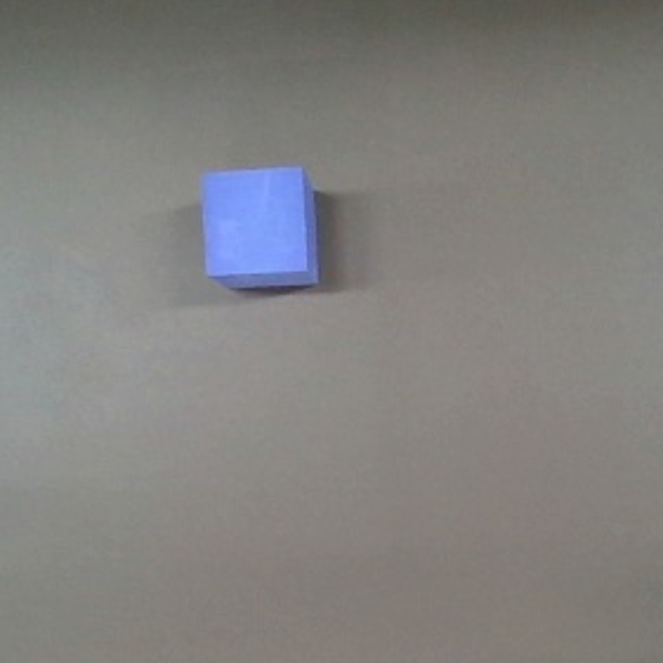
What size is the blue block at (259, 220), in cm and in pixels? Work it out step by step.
Real size ≈ 6.6 cm
Edge pixels: (258, 171), (262, 286)
Size in the image = √((262 − 258)² + (286 − 171)²) = 115 px
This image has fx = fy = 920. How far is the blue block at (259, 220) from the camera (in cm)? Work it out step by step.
Distance = focal length × real size / size in the image = 920 × 6.6 / 115 = 52.8 cm
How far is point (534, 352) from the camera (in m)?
0.580
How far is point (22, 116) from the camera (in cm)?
59.1
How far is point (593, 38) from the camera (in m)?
0.563
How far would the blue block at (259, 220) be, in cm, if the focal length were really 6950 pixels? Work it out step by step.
Distance = focal length × real size / size in the image = 6950 × 6.6 / 115 = 398.9 cm
